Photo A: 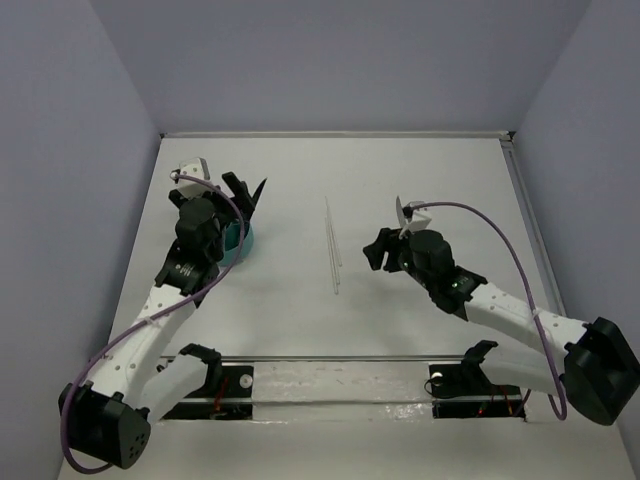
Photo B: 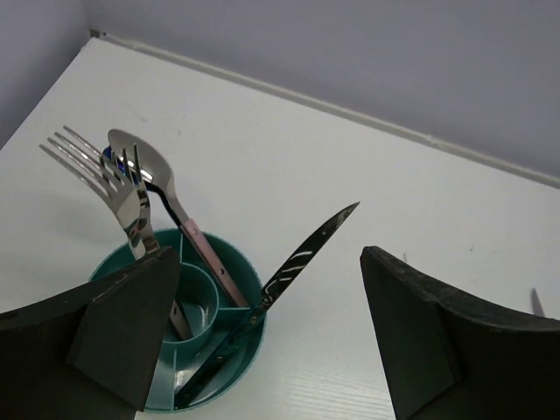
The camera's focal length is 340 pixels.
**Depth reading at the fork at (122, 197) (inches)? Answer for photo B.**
8.8 in

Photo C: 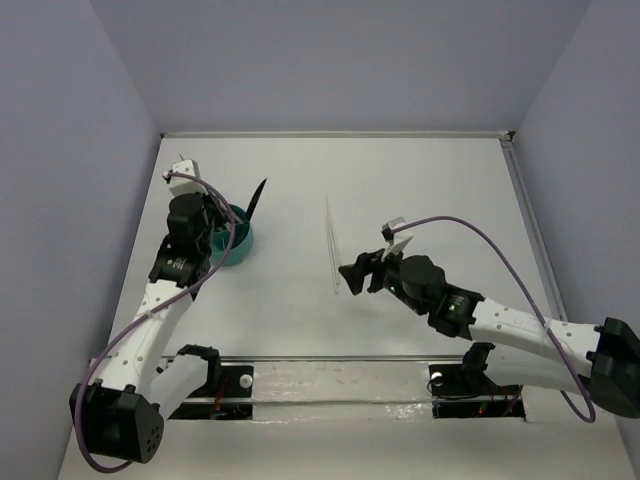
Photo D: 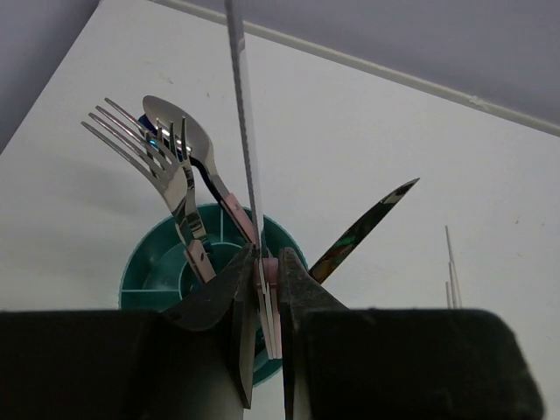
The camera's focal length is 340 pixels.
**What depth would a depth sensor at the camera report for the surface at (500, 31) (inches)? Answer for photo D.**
19.1 in

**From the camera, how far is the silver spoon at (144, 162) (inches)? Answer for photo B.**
11.1 in

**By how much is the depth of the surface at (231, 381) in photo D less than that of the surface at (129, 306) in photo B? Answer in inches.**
1.6 in

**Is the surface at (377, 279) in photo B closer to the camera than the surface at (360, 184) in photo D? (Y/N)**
Y

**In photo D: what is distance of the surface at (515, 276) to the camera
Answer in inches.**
17.3 in

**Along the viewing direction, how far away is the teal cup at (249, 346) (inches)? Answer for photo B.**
11.9 in

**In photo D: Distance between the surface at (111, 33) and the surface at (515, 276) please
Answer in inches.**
24.5 in

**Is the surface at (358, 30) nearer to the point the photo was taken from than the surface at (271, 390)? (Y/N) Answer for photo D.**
N

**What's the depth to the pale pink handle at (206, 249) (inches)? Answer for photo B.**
12.1 in

